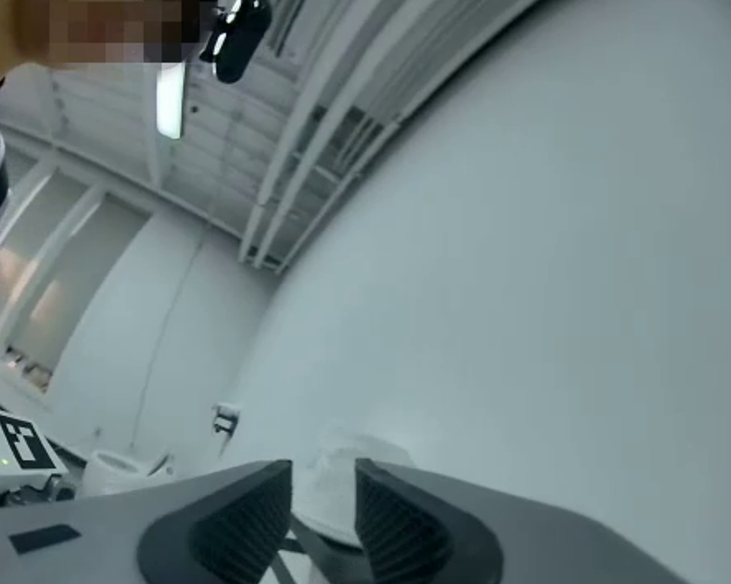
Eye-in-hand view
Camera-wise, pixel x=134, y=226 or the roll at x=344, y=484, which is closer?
roll at x=344, y=484
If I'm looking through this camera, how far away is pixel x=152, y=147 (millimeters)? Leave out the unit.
1572
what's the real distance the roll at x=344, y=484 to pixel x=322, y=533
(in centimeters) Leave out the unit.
5.0
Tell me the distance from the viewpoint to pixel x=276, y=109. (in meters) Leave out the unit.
1.535
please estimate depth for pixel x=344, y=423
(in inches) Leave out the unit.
15.0
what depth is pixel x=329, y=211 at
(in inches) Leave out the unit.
77.8
